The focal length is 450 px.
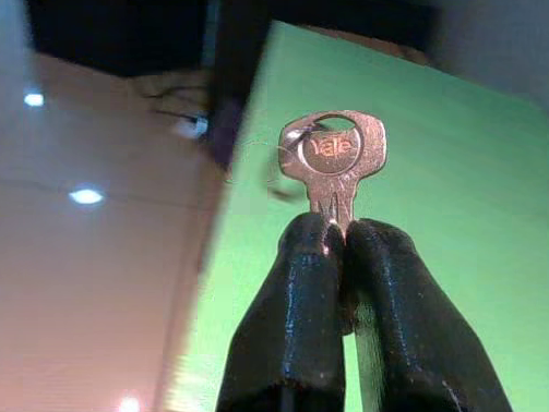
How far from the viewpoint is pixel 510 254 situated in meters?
0.385

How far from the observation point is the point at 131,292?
0.868m

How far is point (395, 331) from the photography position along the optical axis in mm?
62

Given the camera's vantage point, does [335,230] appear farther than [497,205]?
No

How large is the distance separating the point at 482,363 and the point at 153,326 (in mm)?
835

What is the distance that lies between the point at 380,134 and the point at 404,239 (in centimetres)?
4.9

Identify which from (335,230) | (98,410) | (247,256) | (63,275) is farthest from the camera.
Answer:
(63,275)

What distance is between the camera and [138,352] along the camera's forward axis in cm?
79.6

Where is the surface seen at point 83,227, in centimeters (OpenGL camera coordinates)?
(-39.9, -4.4, -95.1)

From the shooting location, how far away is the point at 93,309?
836 millimetres

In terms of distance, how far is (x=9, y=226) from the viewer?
922 mm

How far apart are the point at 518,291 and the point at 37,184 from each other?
3.242 feet

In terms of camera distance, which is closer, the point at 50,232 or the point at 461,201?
the point at 461,201

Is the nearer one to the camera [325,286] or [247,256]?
[325,286]

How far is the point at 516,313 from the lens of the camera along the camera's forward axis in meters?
0.330

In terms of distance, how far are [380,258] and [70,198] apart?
40.74 inches

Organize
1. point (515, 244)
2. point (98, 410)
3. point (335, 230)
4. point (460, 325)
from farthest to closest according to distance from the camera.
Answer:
point (98, 410), point (515, 244), point (335, 230), point (460, 325)

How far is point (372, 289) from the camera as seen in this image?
72mm

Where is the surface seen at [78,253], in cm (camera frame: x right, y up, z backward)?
(-39.0, -9.4, -90.6)

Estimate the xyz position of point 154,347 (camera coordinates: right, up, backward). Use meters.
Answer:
(-0.214, -0.253, -0.808)

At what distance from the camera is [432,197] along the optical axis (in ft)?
1.372

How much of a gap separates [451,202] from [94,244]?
74.3 centimetres

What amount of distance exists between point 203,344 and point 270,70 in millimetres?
365
